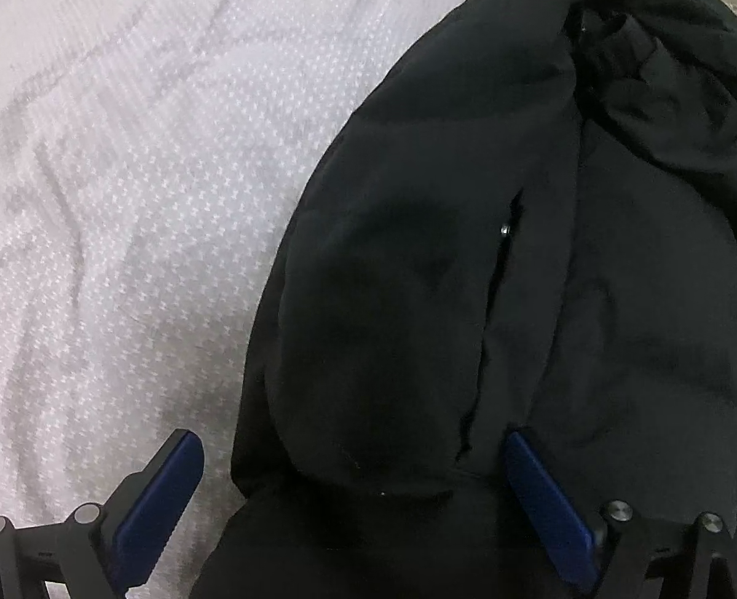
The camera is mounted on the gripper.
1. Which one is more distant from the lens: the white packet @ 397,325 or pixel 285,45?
I can't tell, because I don't see any white packet.
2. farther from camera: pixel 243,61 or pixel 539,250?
Pixel 243,61 is deeper.
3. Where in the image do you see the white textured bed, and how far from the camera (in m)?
84,171, 0.136 m
